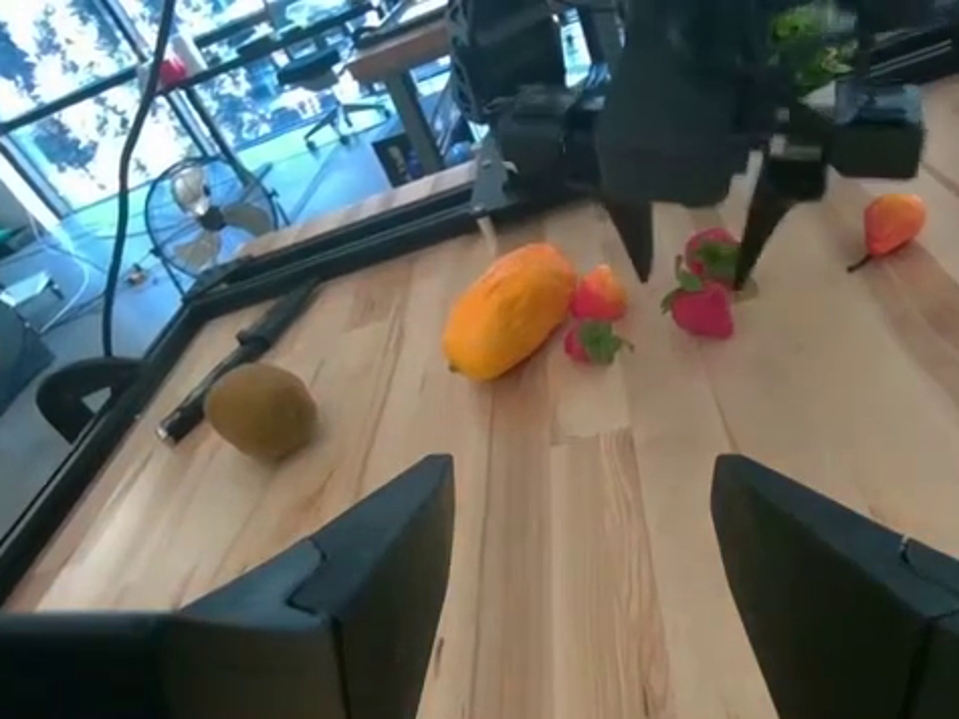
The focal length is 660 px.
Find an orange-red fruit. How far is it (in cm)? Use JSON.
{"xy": [600, 301], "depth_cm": 39.8}
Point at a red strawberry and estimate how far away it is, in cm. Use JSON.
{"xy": [713, 243], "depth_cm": 38.0}
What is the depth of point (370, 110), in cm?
367.9
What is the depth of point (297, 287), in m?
0.62
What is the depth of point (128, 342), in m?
3.04
